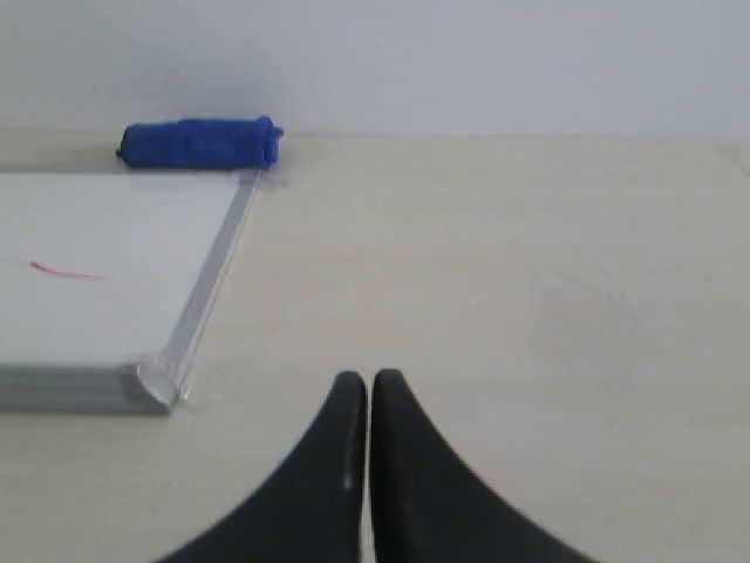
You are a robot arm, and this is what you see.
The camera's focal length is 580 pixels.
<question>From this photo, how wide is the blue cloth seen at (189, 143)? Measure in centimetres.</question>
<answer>About 5.1 cm</answer>
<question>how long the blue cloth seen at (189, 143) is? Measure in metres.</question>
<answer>About 0.154 m</answer>
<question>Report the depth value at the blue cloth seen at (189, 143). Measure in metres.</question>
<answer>About 0.576 m</answer>
